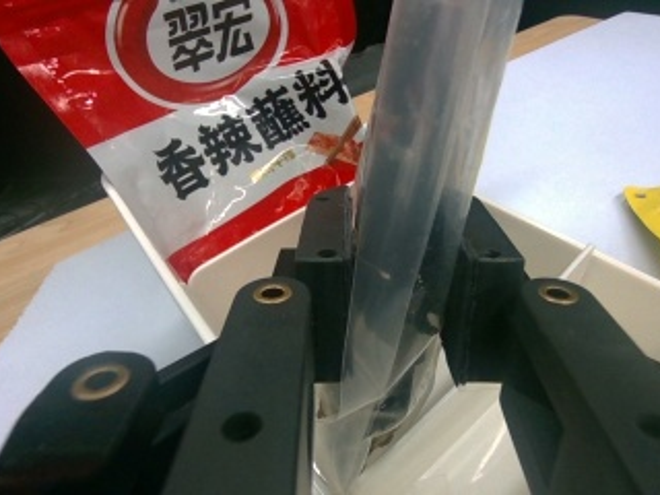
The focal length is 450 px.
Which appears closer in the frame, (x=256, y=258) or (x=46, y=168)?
(x=256, y=258)

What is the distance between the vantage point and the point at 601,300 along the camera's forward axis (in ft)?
0.600

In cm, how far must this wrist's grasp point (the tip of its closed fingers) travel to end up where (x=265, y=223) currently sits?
13.4

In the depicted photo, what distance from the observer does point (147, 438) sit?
62mm

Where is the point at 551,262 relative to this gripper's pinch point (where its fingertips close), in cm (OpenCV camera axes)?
(8.7, 1.2, 8.7)

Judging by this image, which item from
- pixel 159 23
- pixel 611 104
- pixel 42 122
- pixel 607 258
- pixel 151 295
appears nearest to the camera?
pixel 607 258

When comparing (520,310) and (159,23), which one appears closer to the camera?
(520,310)

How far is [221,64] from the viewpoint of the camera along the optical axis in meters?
0.225

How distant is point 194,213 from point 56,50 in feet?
0.279

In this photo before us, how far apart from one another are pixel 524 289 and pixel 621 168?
300 mm

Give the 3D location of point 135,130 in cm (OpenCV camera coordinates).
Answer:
(-8.7, -5.2, 20.6)

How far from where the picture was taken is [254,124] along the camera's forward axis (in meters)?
0.235

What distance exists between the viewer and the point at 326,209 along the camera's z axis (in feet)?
0.348

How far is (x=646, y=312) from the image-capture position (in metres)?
0.168

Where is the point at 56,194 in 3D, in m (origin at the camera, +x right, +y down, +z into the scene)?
(-0.977, -0.189, 1.674)

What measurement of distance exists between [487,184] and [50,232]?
1.117ft

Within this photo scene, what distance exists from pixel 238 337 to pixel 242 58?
19.5 centimetres

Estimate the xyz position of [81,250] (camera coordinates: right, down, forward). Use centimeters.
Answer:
(-18.0, 0.2, 33.9)

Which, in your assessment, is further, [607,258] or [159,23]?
[159,23]

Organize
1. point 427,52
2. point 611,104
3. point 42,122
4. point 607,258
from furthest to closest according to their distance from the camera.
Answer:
point 42,122, point 611,104, point 607,258, point 427,52

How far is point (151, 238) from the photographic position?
0.673ft

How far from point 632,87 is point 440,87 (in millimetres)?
452

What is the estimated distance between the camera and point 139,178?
0.205 meters

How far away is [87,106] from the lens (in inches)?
7.65

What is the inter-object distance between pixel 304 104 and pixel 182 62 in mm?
61

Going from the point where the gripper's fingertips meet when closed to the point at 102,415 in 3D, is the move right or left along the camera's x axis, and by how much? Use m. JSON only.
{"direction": "left", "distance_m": 0.041}

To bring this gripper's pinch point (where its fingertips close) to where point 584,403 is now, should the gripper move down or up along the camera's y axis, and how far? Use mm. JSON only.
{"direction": "down", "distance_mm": 24}
